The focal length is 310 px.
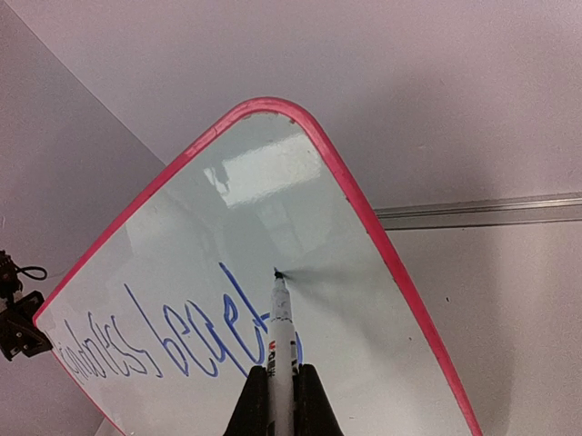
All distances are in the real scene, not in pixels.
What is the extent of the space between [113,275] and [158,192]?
0.272ft

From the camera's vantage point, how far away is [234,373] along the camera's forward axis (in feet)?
0.593

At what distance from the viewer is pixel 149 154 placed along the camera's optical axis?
0.769 metres

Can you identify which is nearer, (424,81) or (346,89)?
(424,81)

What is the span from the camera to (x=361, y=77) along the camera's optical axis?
33.3 cm

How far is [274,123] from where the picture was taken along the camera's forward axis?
0.120 meters

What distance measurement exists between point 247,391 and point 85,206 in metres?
0.744

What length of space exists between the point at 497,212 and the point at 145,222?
39.1 cm

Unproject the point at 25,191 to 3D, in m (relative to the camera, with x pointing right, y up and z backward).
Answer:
(-0.592, 0.064, -0.549)

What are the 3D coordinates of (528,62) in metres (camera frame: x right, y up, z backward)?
(0.233, 0.150, -0.209)

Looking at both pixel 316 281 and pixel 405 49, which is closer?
pixel 316 281

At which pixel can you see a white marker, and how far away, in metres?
[281, 331], 0.104 metres

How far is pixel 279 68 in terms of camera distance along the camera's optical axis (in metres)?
0.378

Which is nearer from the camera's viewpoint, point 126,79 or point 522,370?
point 522,370

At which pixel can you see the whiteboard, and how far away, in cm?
(273, 195), 13.1 cm

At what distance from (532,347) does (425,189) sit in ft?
0.868

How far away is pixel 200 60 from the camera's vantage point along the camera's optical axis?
0.427 meters

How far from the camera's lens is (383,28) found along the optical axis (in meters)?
0.268

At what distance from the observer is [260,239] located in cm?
14.0
